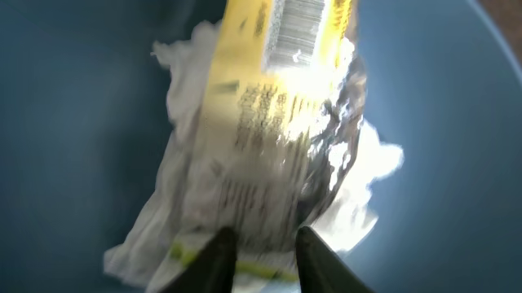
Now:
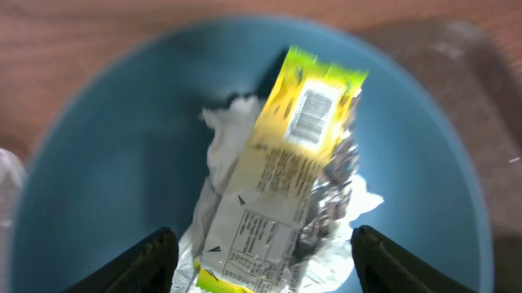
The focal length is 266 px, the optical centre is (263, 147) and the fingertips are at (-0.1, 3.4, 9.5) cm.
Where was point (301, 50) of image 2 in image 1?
out of view
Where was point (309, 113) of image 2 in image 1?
[292, 25]
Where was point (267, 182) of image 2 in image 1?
[247, 137]
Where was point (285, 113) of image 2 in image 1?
[256, 28]
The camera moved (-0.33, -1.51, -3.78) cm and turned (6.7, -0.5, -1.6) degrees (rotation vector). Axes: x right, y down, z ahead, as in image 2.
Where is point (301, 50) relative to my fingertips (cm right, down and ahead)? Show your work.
Match in image 1: out of view, so can't triangulate
Depth by eye ≈ 14.8 cm
Right of the camera = (x − centre x) × depth / focal length = (301 − 263) × 14.8 / 266 = 2.1 cm
Down from the camera = (y − centre y) × depth / focal length = (50 − 147) × 14.8 / 266 = -5.4 cm
From the fingertips = (right, down, depth) − fingertips = (2.1, -5.4, 14.8) − (-0.1, 3.4, 9.5) = (2.2, -8.8, 5.3) cm
Would the fingertips close on that exact spot? no
